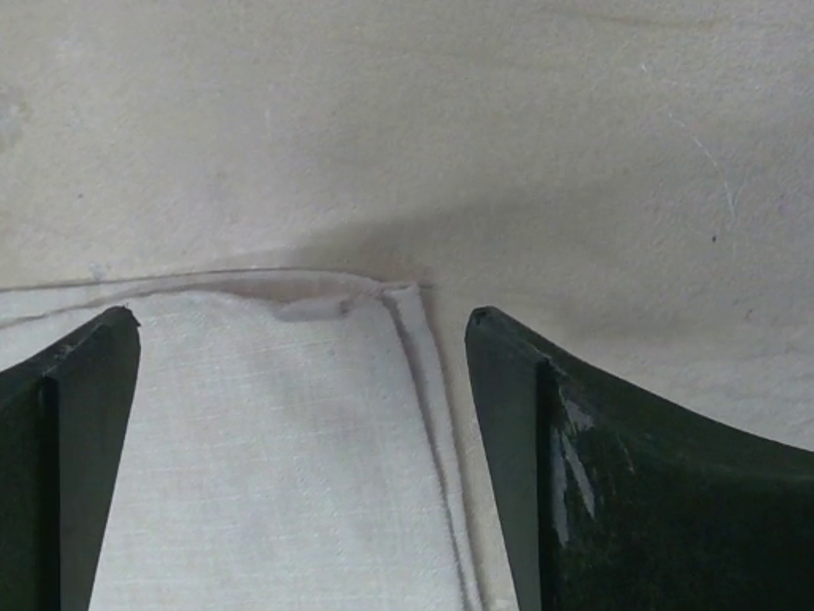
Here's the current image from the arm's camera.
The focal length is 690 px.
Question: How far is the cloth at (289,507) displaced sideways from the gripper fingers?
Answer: left 0.4 cm

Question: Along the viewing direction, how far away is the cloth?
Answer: 20.5 cm

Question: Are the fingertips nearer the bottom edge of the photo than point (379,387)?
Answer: no

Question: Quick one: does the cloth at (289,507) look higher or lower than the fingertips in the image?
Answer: lower

